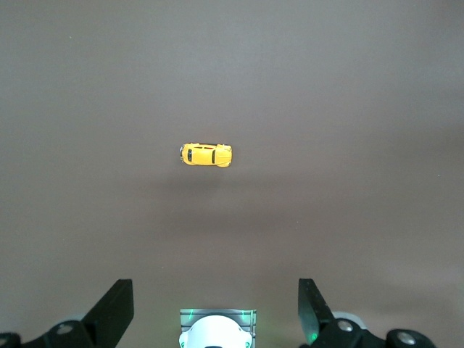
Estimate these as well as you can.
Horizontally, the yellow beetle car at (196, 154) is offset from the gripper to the left.
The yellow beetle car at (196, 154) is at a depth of 22.9 inches.
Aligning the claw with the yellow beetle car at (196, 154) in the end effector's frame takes 2.7 inches to the left and 2.9 inches up.
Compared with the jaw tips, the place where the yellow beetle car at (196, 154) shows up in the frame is higher.
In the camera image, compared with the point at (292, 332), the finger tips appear higher.
